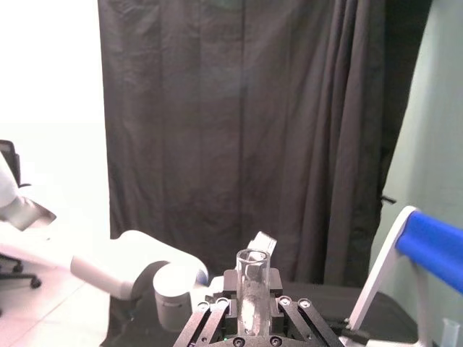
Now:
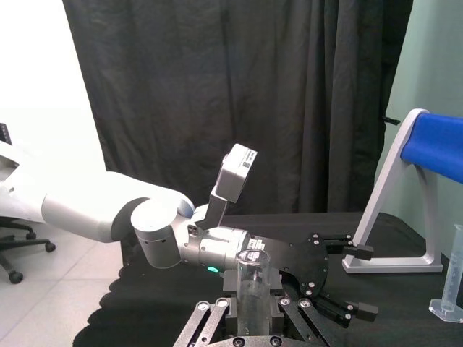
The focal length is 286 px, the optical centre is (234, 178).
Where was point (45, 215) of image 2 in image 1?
[73, 269]
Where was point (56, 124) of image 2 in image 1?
[68, 161]
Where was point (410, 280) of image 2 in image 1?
out of view
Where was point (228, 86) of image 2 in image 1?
[240, 150]
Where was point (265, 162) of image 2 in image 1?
[267, 224]
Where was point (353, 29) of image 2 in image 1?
[356, 121]
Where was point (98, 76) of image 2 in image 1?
[121, 126]
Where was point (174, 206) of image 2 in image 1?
[193, 274]
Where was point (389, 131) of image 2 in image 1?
[385, 209]
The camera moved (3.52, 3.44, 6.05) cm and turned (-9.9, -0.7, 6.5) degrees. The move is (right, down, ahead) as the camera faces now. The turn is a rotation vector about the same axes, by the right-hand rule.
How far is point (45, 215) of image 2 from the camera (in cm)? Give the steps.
In image 1: (73, 269)
Lens distortion: small
Corrected for the turn = (73, 269) rotated by (9.9, 0.7, -6.5) degrees = (92, 233)
Disparity in x = 92 - 45 = 47 px
Pixels from centre = 92 - 234 = -142 px
Depth = (focal length * move right - pixels from centre * move ahead) / disparity = (286 * 3.52 - (-142) * 6.05) / 47 = (1006.72 - (-859.1)) / 47 = 1865.82 / 47 = 39.7 cm
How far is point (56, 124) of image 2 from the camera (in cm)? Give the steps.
In image 1: (68, 161)
Lens distortion: small
Corrected for the turn = (68, 161) rotated by (9.9, 0.7, -6.5) degrees = (66, 130)
Disparity in x = 66 - 56 = 10 px
Pixels from centre = 66 - 234 = -168 px
Depth = (focal length * move right - pixels from centre * move ahead) / disparity = (286 * 3.52 - (-168) * 6.05) / 10 = (1006.72 - (-1016.4)) / 10 = 2023.12 / 10 = 202.3 cm
